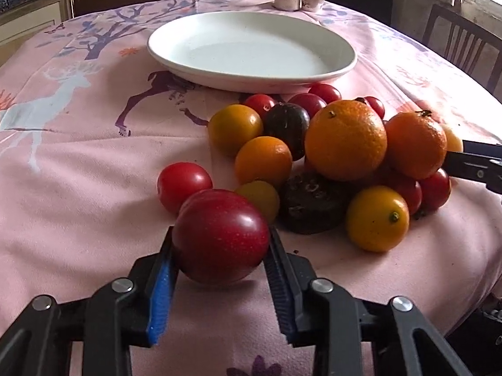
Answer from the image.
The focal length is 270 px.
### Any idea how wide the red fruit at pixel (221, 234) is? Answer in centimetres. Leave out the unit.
3.6

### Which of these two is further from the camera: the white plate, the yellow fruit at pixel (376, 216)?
white plate

